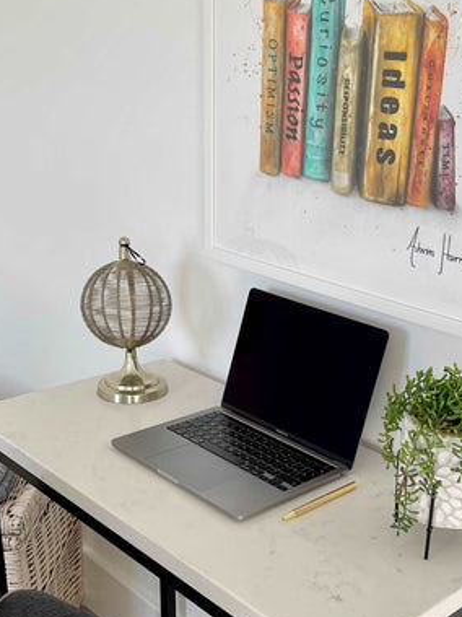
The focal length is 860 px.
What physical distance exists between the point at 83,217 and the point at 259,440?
0.79 meters

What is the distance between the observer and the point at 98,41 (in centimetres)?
177

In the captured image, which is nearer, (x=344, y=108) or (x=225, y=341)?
(x=344, y=108)

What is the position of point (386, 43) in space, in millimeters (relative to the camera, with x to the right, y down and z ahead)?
(210, -355, 1181)

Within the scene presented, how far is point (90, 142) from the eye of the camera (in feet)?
6.10

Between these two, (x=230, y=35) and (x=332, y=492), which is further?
(x=230, y=35)

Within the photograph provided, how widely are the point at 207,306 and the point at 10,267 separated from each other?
803 millimetres

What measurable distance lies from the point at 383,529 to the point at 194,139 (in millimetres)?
810

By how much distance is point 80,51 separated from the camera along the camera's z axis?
1.82 metres

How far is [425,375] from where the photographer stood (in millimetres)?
1138

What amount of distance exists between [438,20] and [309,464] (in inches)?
25.1

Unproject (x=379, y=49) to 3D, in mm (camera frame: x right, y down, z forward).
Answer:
(203, -349, 1191)

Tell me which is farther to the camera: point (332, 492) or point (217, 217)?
point (217, 217)

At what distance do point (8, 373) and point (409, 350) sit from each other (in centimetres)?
142

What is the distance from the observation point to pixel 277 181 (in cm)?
140

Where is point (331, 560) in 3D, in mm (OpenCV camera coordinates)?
(124, 315, 1048)

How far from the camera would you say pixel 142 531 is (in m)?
1.11

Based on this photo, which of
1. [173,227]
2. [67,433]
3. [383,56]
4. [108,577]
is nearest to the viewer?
[383,56]

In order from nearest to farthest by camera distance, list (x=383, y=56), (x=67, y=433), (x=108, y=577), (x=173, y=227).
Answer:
1. (x=383, y=56)
2. (x=67, y=433)
3. (x=173, y=227)
4. (x=108, y=577)

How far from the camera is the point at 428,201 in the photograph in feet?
3.82

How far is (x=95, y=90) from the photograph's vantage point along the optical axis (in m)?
1.81

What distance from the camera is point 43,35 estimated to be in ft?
6.31

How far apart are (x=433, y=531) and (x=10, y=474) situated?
96 centimetres
